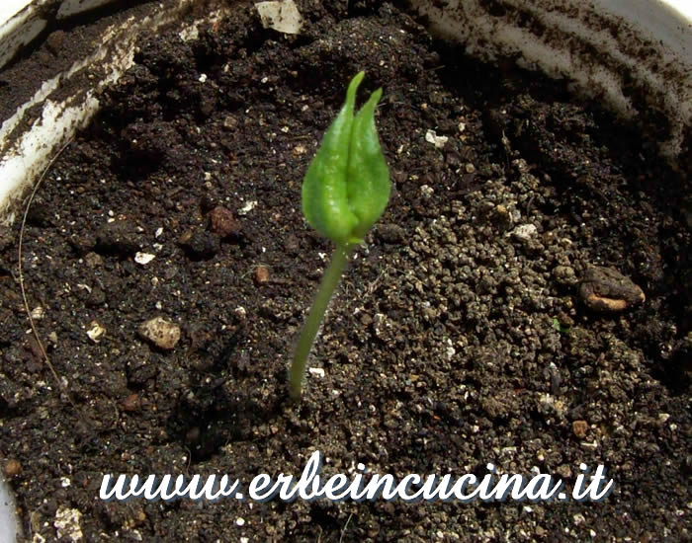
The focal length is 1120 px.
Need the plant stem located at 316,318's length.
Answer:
19 millimetres
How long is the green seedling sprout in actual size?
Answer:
35 millimetres
